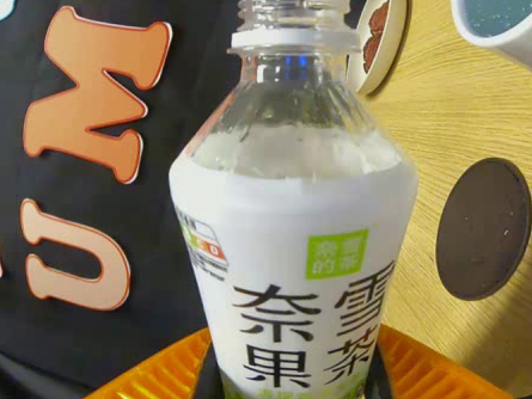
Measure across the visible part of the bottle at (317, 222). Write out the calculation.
True span ≈ 5.1 cm
Edge pixels: (190, 253), (415, 199)
Span in the image = √((415 - 190)² + (253 - 199)²) = 231 px
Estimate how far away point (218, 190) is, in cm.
7.3
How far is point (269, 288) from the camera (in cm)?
7.8
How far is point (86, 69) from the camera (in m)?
0.676
